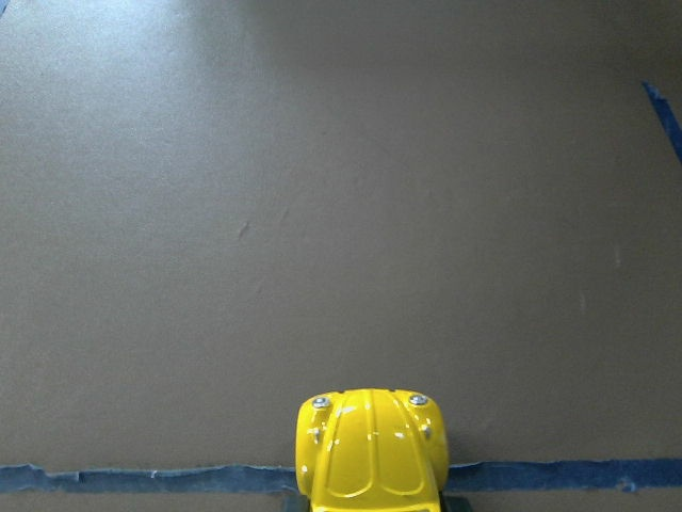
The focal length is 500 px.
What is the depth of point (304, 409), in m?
0.16
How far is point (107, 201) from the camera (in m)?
0.23
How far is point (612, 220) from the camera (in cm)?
24.2
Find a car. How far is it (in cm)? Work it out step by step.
Location: (370, 445)
Opposite edges: (295, 450), (447, 450)
Span in the image = 447 − 295 = 152 px
Real span ≈ 4.5 cm
Depth = focal length × real span ÷ span in the image = 500 × 4.5 ÷ 152 = 14.8 cm
